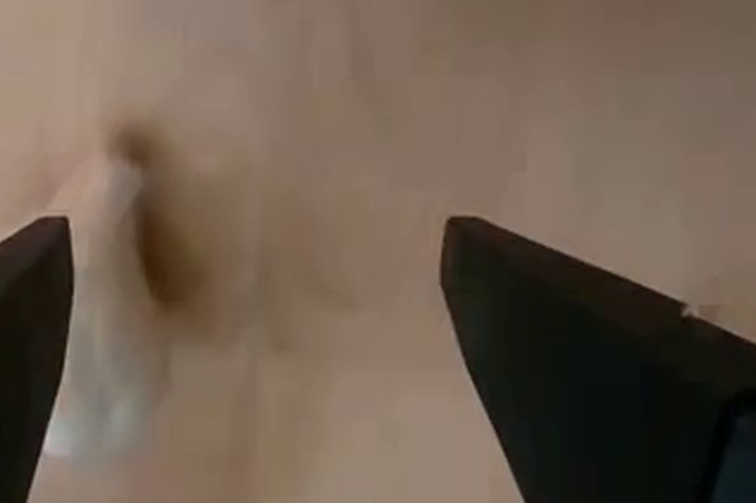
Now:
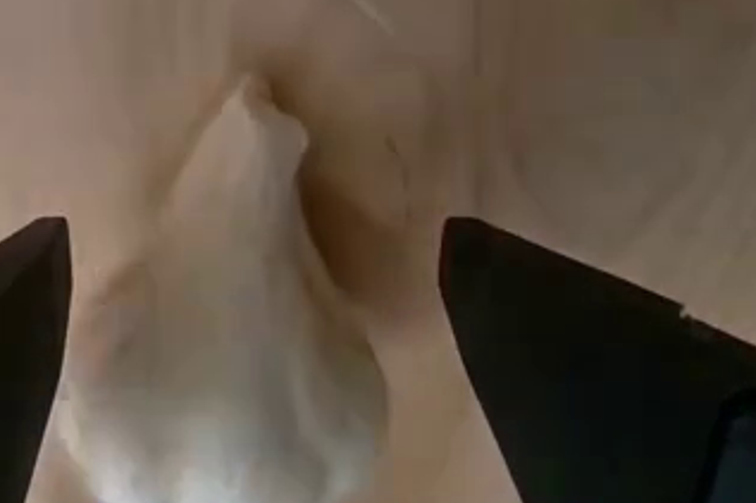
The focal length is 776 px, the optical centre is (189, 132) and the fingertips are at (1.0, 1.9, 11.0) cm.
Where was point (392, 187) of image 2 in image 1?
[206, 233]
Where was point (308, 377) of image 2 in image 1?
[122, 368]
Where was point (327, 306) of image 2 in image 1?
[147, 314]
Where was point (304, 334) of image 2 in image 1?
[126, 333]
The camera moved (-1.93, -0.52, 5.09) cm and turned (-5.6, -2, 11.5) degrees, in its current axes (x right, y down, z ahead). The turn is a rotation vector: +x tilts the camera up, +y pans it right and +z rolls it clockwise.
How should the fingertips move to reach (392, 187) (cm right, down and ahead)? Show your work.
Same point in image 1: (206, 233)
Lens distortion: small
With the camera's turn undone = (206, 233) rotated by (5.6, 2, -11.5) degrees = (245, 149)
Disparity in x = 245 - 392 = -147 px
Pixels from centre = 245 - 189 = 56 px
Depth = (focal length · move right - pixels from centre · move ahead) / disparity = (776 · (-1.93) - 56 · 5.09) / (-147) = (-1497.68 - 285.04) / (-147) = -1782.72 / (-147) = 12.1 cm
Right of the camera = (x - centre x) · depth / focal length = (392 - 189) · 12.1 / 776 = 3.2 cm
Down from the camera = (y - centre y) · depth / focal length = (187 - 132) · 12.1 / 776 = 0.9 cm
Offset = (right, down, depth) - fingertips = (3.2, 0.9, 12.1) - (1.0, 1.9, 11.0) = (2.2, -1.0, 1.1) cm
Would closing now pinch that exact spot? maybe
